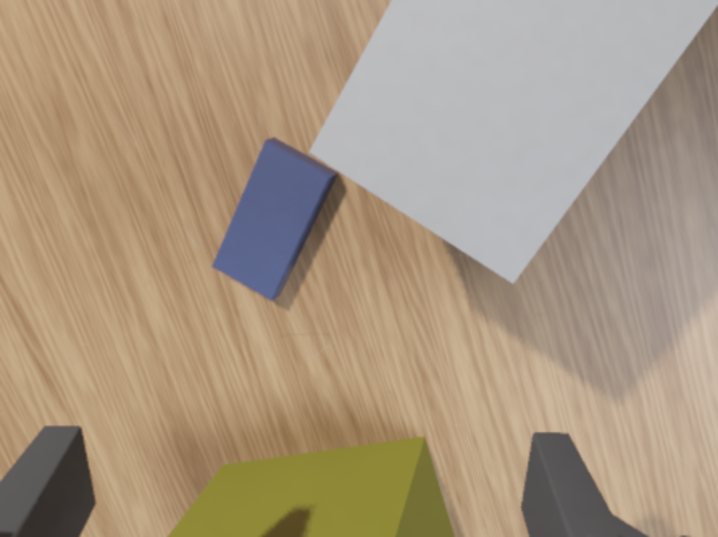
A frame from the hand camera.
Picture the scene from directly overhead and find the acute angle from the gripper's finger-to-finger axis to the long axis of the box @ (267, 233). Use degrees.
65
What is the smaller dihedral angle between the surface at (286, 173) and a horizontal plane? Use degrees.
0
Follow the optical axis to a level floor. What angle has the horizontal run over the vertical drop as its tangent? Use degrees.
23
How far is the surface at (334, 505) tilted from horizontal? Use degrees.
90
